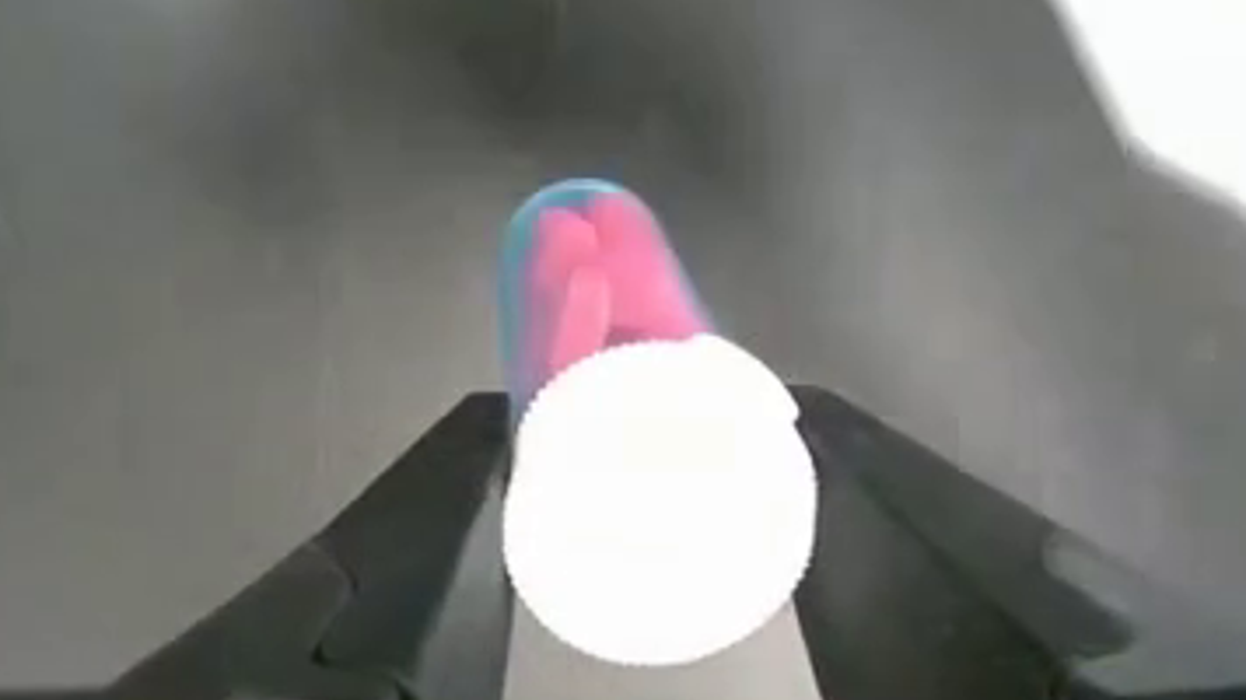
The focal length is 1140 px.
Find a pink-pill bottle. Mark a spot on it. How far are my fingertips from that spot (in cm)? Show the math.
Where the fingertips would meet: at (671, 445), depth ≈ 10.9 cm
Pink-pill bottle: at (652, 495), depth ≈ 8.9 cm
Ahead = object depth - fingertip depth = 8.9 - 10.9 = -2.0 cm
Right of the fingertips ≈ -0.3 cm
Down from the fingertips ≈ 0.1 cm
Straight-line distance = √(ahead² + right² + down²) = √((-2.0)² + (-0.3)² + 0.1²) = 2.0 cm
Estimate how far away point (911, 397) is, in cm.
20.8
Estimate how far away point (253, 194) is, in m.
0.194
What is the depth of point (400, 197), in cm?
19.6
